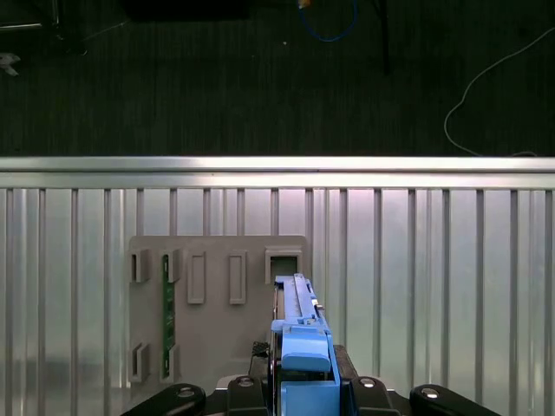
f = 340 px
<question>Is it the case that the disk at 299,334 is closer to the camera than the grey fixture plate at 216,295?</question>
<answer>Yes.</answer>
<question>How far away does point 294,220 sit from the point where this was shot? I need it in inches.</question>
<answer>15.8 in.</answer>
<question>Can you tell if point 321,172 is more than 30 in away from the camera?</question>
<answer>No.</answer>
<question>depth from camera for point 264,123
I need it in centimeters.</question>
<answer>123.3 cm.</answer>
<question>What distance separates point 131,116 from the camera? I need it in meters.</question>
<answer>1.240 m.</answer>
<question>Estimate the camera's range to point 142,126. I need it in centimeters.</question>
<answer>123.9 cm.</answer>
